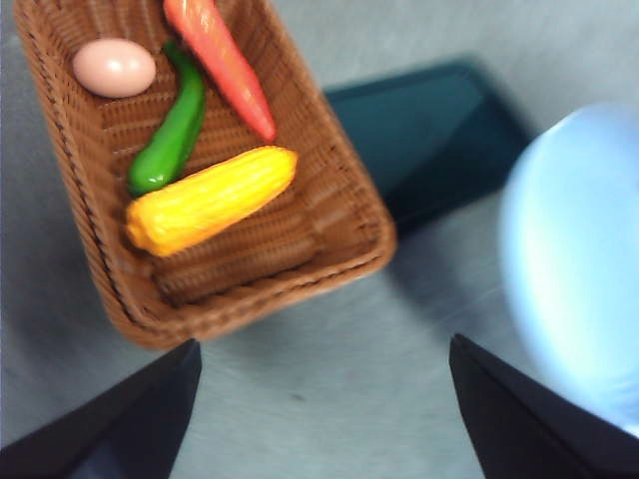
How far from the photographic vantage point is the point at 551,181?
309mm

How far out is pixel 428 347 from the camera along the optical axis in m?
0.37

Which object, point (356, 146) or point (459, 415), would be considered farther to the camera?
point (356, 146)

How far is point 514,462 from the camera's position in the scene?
0.09 metres

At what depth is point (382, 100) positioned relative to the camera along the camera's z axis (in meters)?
0.48

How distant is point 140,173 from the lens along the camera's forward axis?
0.32 m

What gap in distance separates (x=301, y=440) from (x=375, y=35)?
1.437ft

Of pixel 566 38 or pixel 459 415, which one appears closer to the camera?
pixel 459 415

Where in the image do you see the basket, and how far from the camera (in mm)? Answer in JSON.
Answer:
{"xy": [339, 190], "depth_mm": 355}

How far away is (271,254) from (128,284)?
0.12 metres

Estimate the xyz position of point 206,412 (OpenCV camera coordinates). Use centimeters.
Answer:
(-8.1, 11.7, 30.7)

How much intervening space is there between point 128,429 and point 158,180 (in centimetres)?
26.3

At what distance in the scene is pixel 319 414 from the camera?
328mm

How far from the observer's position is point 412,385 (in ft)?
1.17

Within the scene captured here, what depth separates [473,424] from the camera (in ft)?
0.35

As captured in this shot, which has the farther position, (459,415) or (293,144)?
(293,144)

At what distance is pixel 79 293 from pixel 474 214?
0.35 m

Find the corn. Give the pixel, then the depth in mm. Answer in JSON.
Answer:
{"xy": [210, 200], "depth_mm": 309}

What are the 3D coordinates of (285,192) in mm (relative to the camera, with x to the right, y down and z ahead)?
(-36, -41, 387)
